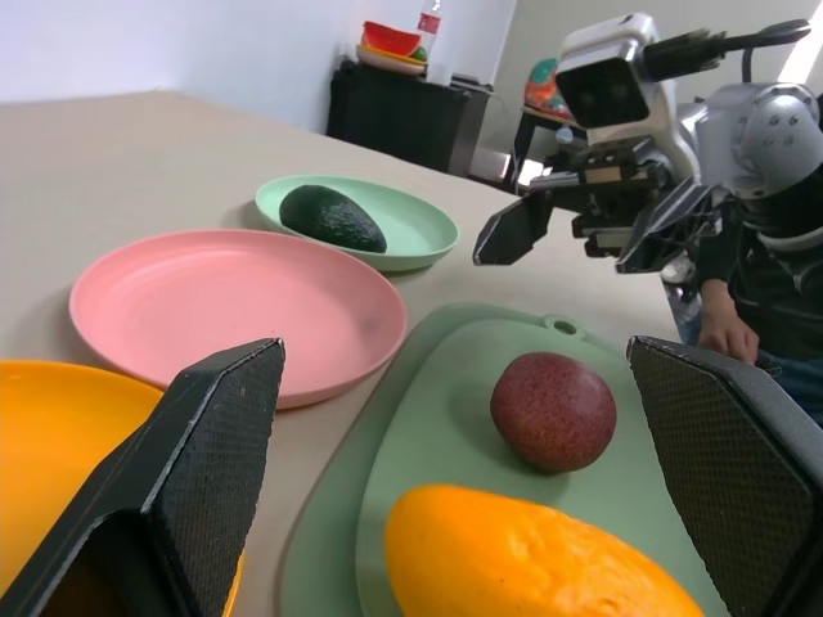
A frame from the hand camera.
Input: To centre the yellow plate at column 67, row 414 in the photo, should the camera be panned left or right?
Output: Left.
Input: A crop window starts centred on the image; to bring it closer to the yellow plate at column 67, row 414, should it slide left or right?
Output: Left.
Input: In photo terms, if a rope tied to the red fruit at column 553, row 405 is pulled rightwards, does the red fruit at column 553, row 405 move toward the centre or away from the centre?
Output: Away from the centre.
